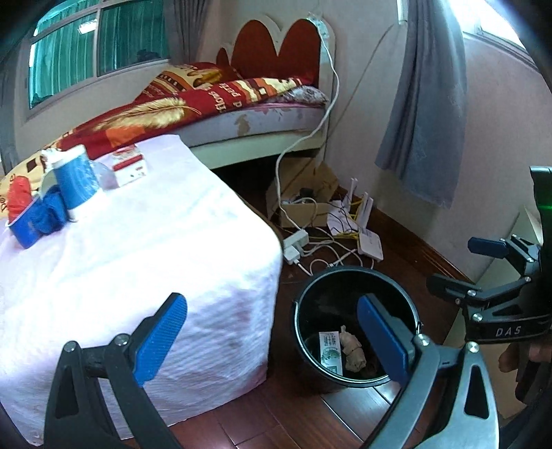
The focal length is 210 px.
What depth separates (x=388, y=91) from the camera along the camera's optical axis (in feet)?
1.92

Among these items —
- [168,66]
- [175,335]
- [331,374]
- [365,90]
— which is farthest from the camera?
[168,66]

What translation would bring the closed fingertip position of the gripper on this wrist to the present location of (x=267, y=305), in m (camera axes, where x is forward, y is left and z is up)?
(0.059, 0.002, -0.030)

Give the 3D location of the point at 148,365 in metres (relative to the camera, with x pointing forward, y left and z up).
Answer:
(0.067, 0.052, -0.055)

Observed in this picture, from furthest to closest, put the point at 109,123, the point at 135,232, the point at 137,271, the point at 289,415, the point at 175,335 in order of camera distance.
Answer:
the point at 109,123, the point at 289,415, the point at 135,232, the point at 137,271, the point at 175,335

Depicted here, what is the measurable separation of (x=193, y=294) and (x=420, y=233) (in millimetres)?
901

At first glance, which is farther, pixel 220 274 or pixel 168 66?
pixel 168 66

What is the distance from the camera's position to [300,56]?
766 millimetres

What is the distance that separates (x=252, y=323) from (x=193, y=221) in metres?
0.11

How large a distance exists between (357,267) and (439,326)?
19.35 inches

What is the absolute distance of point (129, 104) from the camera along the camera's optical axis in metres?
0.72

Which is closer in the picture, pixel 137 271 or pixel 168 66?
pixel 137 271

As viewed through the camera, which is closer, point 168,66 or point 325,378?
point 325,378

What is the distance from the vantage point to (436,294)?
0.411 feet

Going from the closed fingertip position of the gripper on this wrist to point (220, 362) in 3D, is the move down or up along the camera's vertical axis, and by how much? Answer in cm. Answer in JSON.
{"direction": "down", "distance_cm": 10.6}

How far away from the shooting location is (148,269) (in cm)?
13.5

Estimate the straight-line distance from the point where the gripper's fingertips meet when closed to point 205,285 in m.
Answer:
0.04

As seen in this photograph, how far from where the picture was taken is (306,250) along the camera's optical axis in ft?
2.54

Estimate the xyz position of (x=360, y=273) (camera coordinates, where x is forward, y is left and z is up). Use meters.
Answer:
(0.394, -0.182, -0.076)

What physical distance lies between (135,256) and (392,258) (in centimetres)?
86.1

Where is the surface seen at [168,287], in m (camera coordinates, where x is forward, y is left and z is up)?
(0.128, 0.068, -0.035)

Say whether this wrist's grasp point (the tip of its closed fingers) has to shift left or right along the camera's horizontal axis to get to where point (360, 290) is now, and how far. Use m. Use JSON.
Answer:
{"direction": "right", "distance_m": 0.198}

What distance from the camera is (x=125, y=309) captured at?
0.11 metres

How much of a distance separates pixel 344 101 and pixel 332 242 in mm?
641

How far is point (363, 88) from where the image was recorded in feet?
2.19

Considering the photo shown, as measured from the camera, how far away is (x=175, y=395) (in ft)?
0.64

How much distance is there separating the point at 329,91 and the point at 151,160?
0.84 meters
